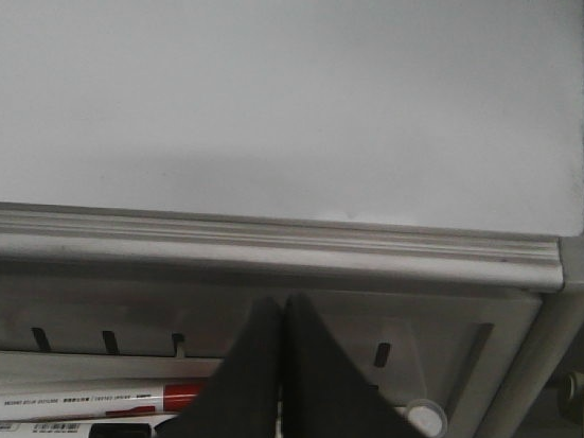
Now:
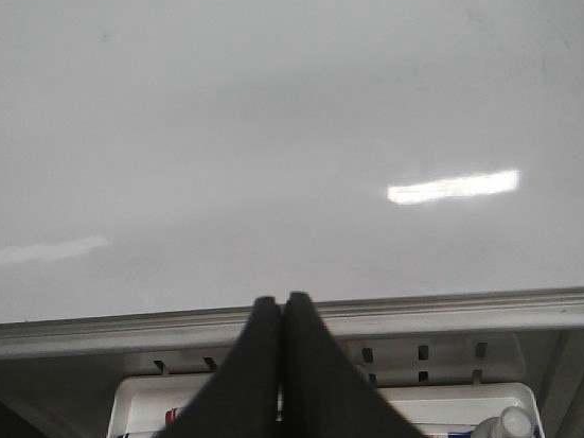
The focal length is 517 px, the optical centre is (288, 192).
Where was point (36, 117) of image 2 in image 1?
out of view
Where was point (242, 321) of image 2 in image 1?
[84, 228]
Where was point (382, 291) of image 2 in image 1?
[283, 211]
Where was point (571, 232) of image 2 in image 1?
[522, 168]
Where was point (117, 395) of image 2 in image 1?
out of view
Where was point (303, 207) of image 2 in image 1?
[200, 87]
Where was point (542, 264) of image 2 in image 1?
[483, 203]
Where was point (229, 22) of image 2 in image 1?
out of view
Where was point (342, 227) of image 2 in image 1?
[247, 122]
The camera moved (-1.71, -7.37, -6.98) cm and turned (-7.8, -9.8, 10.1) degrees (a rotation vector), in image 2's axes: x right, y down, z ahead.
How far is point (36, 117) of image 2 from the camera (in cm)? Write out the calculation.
Same point in image 1: out of view, so can't triangulate
Depth by eye ~ 29.1 cm
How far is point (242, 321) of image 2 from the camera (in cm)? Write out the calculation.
Same point in image 1: (84, 228)
Lens distortion: small
Without the rotation = (84, 228) rotated by (7.8, 9.8, -10.1) degrees = (184, 184)
Shift in y = 184 - 321 = -137 px
Pixels from centre = 184 - 192 = -8 px
Depth = (focal length * move down - pixels from centre * move ahead) / shift = (517 * (-7.37) - (-8) * (-6.98)) / (-137) = (-3810.29 - 55.84) / (-137) = -3866.13 / (-137) = 28.2 cm
